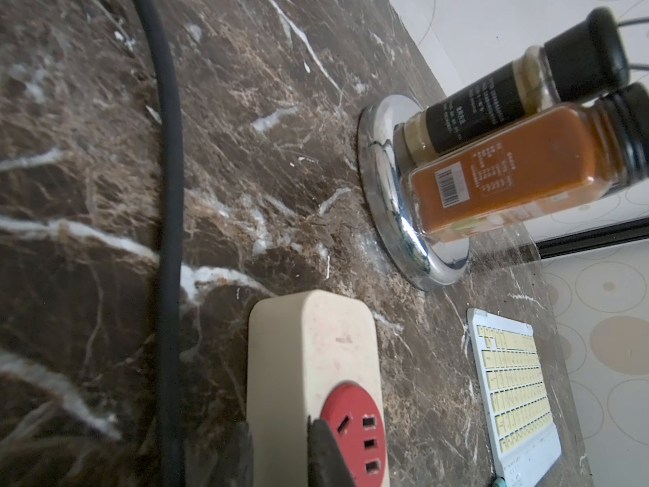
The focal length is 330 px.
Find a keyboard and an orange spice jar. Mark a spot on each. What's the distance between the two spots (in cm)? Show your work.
Keyboard: at (527, 446), depth ≈ 32.1 cm
Orange spice jar: at (540, 168), depth ≈ 16.4 cm
Offset in the image plane ≈ 24.5 cm
Depth offset = 32.1 - 16.4 = 15.7 cm
Total distance = √(offset in the image plane² + depth offset²) = √(24.5² + 15.7²) = 29.1 cm
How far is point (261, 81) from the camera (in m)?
0.17
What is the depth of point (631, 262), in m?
0.67
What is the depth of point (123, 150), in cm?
10.9
